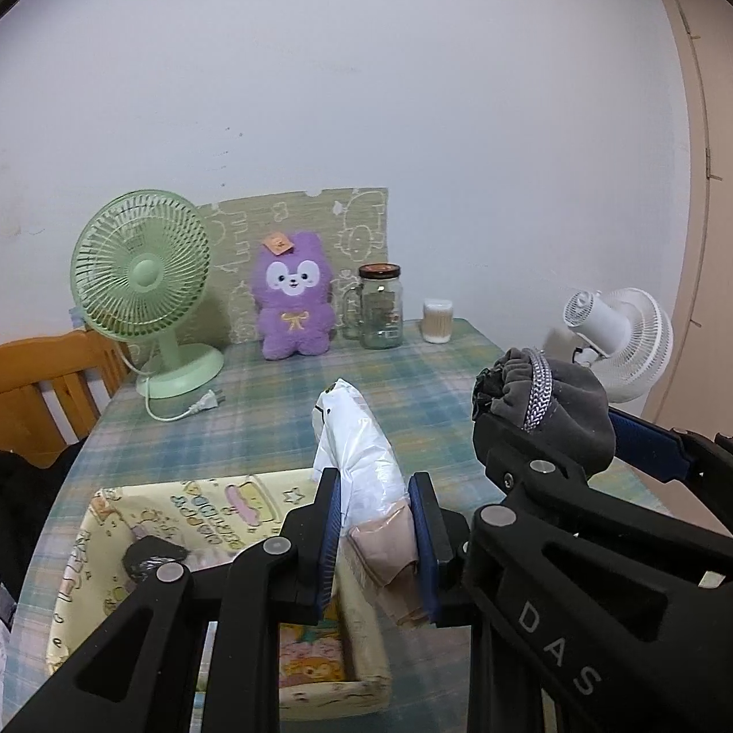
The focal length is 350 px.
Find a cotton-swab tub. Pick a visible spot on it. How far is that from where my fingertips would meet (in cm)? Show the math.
Where the fingertips would meet: pixel (371, 480), depth ≈ 13.1 cm
Cotton-swab tub: pixel (437, 320), depth ≈ 61.6 cm
Forward = object depth - fingertip depth = 61.6 - 13.1 = 48.5 cm
Right of the fingertips ≈ 11.8 cm
Down from the fingertips ≈ -15.7 cm
Total distance = √(forward² + right² + down²) = √(48.5² + 11.8² + (-15.7)²) = 52.3 cm
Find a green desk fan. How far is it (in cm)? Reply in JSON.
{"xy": [144, 286], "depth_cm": 37.7}
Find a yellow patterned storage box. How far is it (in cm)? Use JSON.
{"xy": [208, 503], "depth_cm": 22.4}
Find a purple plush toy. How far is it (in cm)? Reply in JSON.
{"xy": [293, 297], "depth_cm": 55.8}
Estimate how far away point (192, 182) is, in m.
0.491
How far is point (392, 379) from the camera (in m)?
0.526
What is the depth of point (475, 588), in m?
0.062
